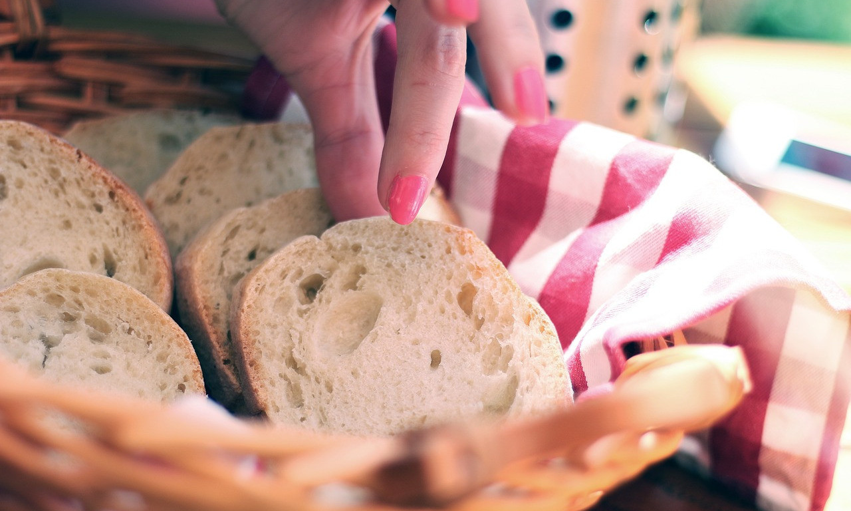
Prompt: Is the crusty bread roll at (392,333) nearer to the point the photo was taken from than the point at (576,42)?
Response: Yes

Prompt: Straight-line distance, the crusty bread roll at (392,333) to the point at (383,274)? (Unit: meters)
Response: 0.019 metres

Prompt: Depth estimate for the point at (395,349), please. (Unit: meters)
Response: 0.272 metres

